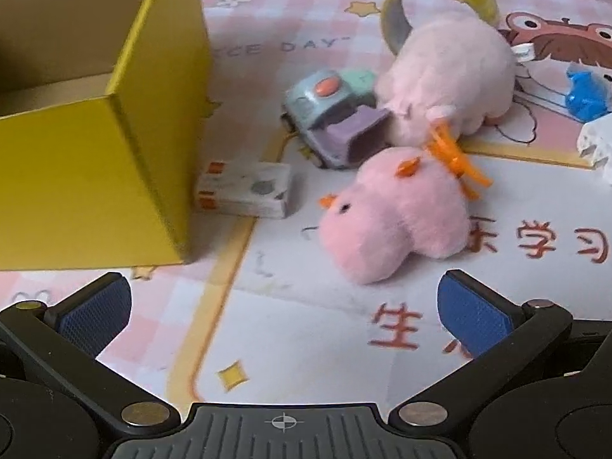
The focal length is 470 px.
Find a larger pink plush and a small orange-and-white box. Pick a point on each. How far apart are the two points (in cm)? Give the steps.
Larger pink plush: pixel (449, 78), depth ≈ 25.8 cm
Small orange-and-white box: pixel (243, 189), depth ≈ 27.4 cm
Gap in the image plane ≈ 13.5 cm
Depth gap = 27.4 − 25.8 = 1.6 cm
Total distance = √(gap in the image plane² + depth gap²) = √(13.5² + 1.6²) = 13.6 cm
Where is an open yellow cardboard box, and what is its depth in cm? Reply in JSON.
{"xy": [30, 129], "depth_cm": 18.1}
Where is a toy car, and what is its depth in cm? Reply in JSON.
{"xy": [336, 117], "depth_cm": 27.8}
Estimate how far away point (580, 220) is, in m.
0.248
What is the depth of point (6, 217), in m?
0.223
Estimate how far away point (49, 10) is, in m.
0.361
